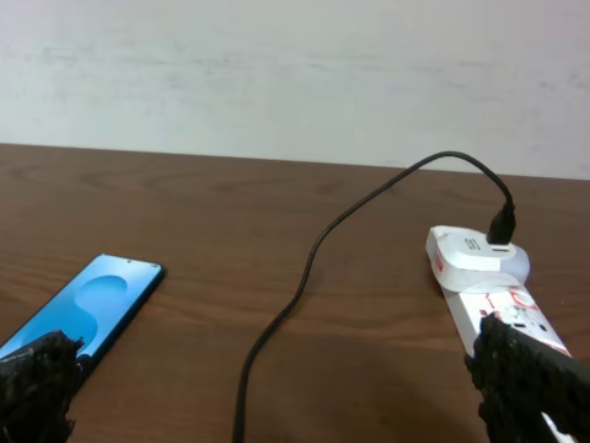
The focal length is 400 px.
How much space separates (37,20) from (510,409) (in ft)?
2.26

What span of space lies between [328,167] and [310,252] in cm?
22.7

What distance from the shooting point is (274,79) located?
1.819 feet

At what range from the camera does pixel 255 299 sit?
0.35 meters

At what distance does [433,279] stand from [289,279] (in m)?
0.13

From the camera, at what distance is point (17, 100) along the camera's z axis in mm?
593

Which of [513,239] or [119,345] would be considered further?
[513,239]

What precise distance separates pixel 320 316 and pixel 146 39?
451 mm

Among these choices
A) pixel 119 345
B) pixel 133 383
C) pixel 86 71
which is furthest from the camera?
pixel 86 71

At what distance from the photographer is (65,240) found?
40.9 cm

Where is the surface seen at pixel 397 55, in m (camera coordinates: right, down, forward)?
(0.133, -0.216, 0.530)

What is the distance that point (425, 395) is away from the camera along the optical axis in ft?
0.90

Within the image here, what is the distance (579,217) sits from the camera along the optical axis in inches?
19.48

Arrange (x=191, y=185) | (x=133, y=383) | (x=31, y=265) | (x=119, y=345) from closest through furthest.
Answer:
(x=133, y=383), (x=119, y=345), (x=31, y=265), (x=191, y=185)

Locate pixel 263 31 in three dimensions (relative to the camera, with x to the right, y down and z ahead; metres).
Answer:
(-0.042, -0.252, 0.524)

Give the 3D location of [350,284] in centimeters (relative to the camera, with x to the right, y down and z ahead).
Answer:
(5.1, 5.8, 37.1)

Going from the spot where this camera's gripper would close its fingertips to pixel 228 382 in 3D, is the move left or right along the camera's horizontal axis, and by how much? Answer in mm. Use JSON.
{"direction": "left", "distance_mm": 39}

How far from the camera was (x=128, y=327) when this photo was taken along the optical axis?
310mm

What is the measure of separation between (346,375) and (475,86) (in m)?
0.44

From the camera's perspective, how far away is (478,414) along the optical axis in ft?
0.87

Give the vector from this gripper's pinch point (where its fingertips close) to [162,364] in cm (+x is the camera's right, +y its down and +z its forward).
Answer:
(-8.9, 7.0, 18.8)

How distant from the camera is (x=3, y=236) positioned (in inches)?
16.08

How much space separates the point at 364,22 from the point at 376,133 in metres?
0.15

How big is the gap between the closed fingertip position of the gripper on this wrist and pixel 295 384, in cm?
19.9

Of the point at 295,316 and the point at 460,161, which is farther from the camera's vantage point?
the point at 460,161

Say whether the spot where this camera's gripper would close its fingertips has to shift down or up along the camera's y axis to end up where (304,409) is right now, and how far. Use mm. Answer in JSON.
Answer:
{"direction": "down", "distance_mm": 88}

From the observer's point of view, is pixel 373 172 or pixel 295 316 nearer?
pixel 295 316
